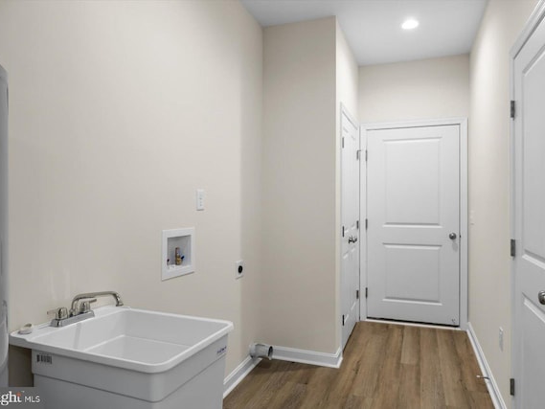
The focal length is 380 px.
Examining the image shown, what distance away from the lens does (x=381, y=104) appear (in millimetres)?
4035

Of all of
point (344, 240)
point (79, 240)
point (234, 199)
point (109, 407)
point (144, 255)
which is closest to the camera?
point (109, 407)

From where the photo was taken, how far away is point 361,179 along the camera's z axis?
4108 millimetres

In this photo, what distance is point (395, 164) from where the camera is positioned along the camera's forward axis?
399 cm

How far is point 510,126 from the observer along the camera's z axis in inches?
78.0

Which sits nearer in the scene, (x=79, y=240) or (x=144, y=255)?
(x=79, y=240)

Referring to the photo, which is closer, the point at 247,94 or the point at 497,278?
the point at 497,278

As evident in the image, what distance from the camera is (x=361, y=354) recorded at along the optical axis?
3.18m

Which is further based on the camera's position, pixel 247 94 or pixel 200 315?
pixel 247 94

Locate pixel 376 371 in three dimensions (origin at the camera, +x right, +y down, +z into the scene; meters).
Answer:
(0.79, 1.26, 2.86)

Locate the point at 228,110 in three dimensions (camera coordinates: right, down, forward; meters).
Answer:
(-0.30, -0.64, 2.63)

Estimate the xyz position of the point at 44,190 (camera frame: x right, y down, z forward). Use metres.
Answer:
(-0.81, -0.05, 1.38)

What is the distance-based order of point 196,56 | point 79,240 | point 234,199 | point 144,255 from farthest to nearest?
point 234,199 → point 196,56 → point 144,255 → point 79,240

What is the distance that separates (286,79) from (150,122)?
1540 millimetres

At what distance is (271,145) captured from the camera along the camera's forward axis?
316 cm

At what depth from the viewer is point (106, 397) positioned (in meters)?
1.15

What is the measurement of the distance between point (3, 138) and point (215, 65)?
182cm

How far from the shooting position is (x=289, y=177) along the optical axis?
310 centimetres

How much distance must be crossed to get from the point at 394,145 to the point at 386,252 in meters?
1.14

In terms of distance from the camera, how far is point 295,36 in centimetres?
309

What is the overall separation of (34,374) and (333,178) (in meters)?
2.24

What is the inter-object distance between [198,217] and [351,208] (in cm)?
186

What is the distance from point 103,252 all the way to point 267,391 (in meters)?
1.57
